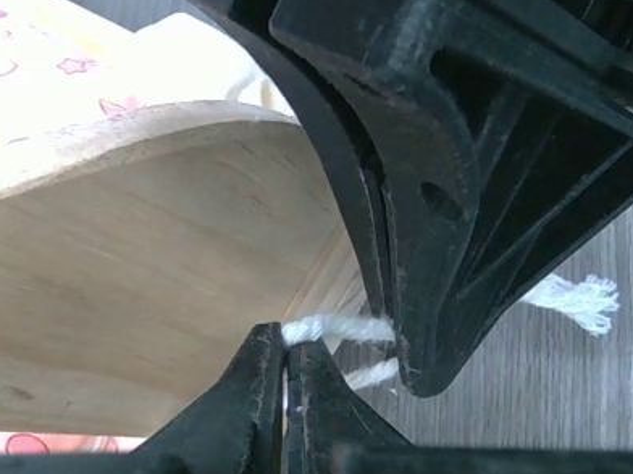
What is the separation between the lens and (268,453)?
8.5 centimetres

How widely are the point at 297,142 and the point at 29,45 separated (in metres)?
0.107

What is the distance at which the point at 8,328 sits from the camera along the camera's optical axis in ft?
0.444

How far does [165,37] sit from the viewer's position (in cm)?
25.2

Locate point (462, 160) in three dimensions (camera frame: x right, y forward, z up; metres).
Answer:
(0.020, 0.097, 0.010)

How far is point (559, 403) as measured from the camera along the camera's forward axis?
277 mm

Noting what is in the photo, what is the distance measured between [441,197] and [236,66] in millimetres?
131

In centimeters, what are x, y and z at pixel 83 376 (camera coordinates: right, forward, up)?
(-5.4, 15.8, -3.2)

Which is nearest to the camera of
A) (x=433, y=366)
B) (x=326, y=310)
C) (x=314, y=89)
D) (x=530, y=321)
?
(x=314, y=89)

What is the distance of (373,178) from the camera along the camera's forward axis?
0.424ft

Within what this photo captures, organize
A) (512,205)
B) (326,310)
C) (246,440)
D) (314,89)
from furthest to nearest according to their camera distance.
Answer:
1. (326,310)
2. (512,205)
3. (314,89)
4. (246,440)

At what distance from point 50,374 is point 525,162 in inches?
4.28

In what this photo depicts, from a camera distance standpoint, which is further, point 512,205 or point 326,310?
point 326,310

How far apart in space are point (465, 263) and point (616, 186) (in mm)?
39

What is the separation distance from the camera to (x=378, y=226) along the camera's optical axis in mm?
140

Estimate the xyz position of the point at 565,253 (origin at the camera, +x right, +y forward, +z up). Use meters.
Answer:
(0.057, 0.163, -0.004)

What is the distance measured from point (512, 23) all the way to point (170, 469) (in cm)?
6.6

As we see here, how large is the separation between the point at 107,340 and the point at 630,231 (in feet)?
0.704

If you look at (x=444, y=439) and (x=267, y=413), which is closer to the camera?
(x=267, y=413)

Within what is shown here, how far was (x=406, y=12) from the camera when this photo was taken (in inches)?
2.95

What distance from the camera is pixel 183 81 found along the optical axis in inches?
9.19

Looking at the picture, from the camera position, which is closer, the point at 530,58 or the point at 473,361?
the point at 530,58

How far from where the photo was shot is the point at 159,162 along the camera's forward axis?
143 mm
